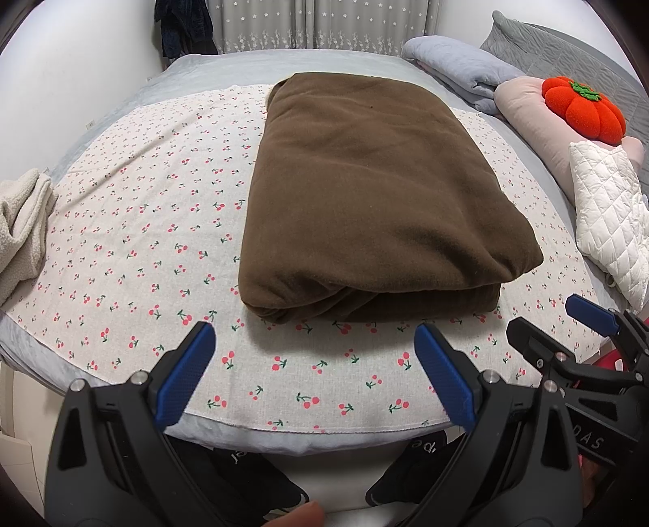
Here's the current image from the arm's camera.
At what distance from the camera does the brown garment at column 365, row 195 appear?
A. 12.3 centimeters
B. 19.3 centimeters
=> B
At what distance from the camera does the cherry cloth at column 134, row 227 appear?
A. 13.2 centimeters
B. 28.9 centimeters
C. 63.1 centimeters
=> B
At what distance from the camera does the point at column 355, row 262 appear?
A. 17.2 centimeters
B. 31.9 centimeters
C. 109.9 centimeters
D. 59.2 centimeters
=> A
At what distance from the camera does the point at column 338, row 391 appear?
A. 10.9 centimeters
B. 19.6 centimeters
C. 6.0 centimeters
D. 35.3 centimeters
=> B
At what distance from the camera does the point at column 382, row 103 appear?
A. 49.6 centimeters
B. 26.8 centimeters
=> B
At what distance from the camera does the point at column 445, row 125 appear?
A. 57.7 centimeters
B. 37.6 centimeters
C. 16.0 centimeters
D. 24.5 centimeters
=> D
